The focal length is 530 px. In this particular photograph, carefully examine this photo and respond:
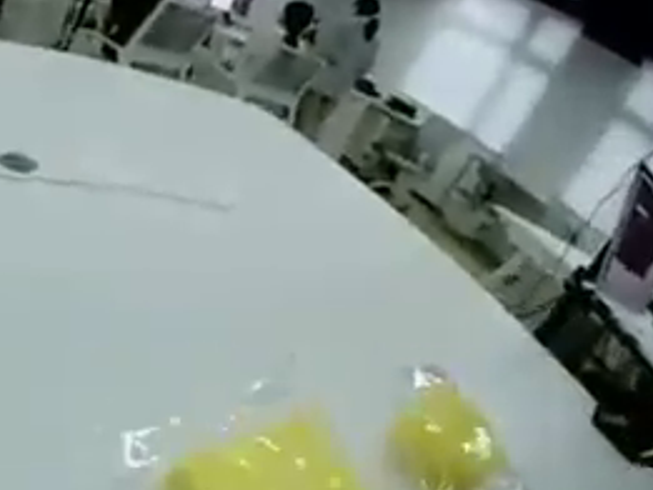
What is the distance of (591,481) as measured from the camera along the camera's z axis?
0.47m

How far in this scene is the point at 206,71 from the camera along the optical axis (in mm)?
3266

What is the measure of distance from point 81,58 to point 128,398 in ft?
2.86

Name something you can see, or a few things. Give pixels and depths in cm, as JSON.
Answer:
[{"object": "round yellow block", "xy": [446, 441], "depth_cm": 31.6}]

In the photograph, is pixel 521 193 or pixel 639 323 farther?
pixel 521 193

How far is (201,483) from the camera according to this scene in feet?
0.63

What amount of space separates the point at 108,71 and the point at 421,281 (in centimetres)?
69.0

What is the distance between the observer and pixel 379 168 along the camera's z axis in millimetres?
4919

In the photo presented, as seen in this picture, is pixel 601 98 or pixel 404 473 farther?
pixel 601 98

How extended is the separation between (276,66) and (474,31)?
296.7cm

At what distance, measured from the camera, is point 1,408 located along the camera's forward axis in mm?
209

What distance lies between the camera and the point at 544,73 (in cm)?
468.9

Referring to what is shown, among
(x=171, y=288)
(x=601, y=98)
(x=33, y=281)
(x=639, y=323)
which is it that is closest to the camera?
(x=33, y=281)

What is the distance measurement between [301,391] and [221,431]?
85 mm

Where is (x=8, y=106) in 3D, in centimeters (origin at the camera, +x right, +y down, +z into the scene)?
(-37.0, -18.5, 54.1)

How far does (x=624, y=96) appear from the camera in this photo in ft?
13.82

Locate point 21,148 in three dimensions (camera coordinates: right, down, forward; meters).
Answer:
(-0.295, -0.108, 0.458)

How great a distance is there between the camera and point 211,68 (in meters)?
3.23
